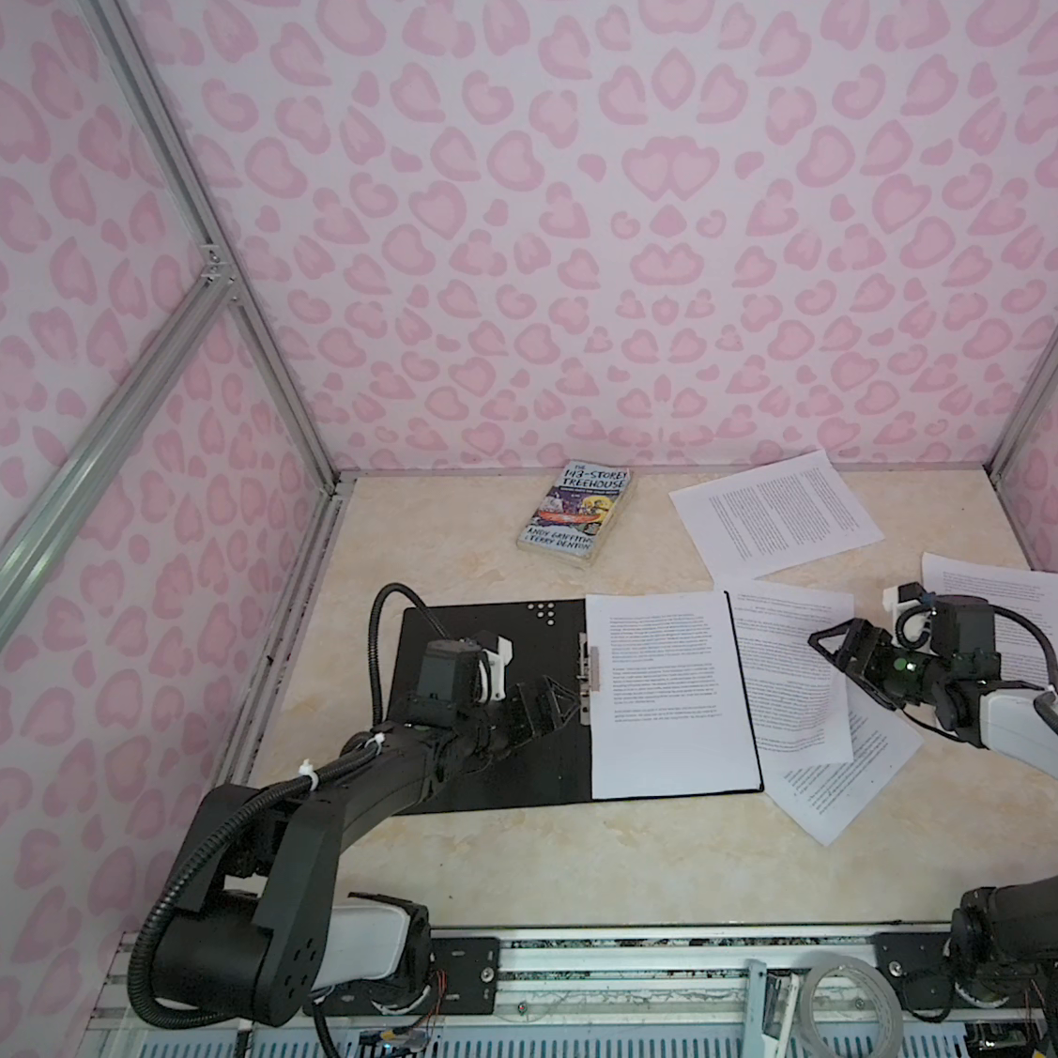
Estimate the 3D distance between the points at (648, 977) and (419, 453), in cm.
87.4
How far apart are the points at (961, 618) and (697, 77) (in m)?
0.682
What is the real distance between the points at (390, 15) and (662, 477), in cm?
72.8
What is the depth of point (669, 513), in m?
1.172
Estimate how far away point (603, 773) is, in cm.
88.0
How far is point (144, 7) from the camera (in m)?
0.748
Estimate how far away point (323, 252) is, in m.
0.964
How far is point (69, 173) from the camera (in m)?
0.715
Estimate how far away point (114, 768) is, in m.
0.773
